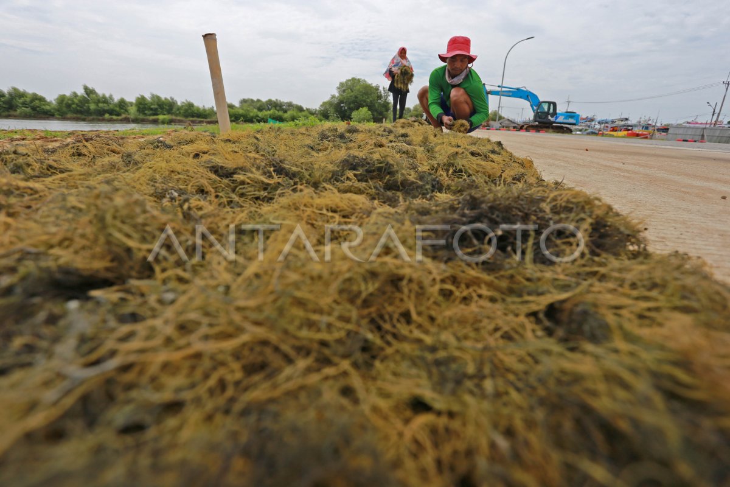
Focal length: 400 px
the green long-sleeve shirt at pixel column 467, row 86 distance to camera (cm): 378
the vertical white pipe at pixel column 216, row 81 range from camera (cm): 404
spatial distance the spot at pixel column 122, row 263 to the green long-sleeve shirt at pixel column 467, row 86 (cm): 322
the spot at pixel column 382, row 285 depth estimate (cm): 196
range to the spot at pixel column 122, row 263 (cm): 195
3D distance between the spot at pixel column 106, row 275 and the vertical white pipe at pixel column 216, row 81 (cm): 276
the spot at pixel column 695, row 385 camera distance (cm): 174
